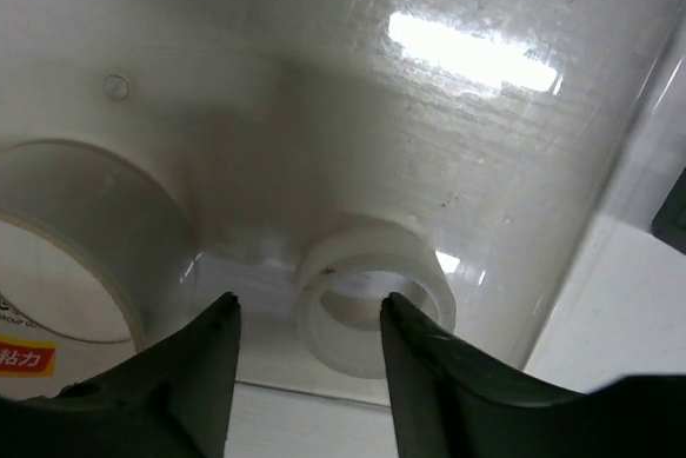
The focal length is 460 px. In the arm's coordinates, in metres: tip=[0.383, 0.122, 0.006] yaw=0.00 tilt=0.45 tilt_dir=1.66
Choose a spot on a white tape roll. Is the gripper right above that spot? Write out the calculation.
White tape roll: pixel (86, 245)
Where the gripper would land: (309, 293)
Offset right in the image ~ -0.055 m
Offset up in the image ~ 0.031 m
Image right, in the arm's axes = (cos(yaw), sin(yaw)) = (cos(0.00), sin(0.00)) = (1.000, 0.000)
Image up, in the arm's axes = (-sin(yaw), cos(yaw)) = (0.000, 1.000)
Move = offset right * image right + offset up * image up = -0.055 * (1.000, 0.000) + 0.031 * (0.000, 1.000) = (-0.055, 0.031) m
Goal = tip + move = (0.383, 0.122) + (-0.055, 0.031) = (0.328, 0.153) m
Distance to move = sqrt((-0.055)**2 + 0.031**2) = 0.063 m
Lined up (within 0.02 m)? 0.063 >= 0.02, so no
